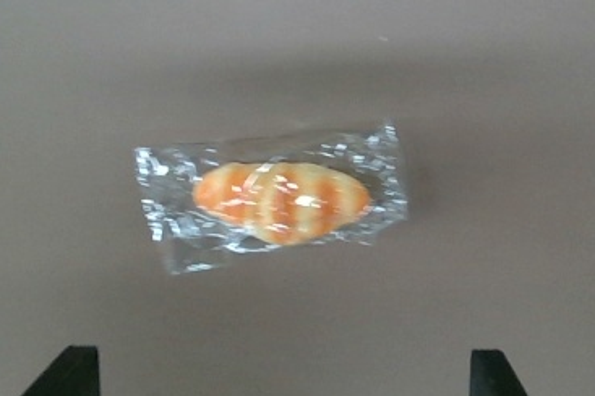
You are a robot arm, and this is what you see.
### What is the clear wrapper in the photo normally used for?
Protecting and packaging its contents

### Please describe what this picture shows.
An orange and cream striped item resembling a small bread roll, sealed in clear plastic, lies on a plain greyish-brown surface, with two dark gripper tips visible at the bottom edge.

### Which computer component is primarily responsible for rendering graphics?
The graphics processing unit (GPU)

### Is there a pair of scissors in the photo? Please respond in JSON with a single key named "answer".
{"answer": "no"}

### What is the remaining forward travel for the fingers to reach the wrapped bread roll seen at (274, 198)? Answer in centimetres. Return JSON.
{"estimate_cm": 29.2}

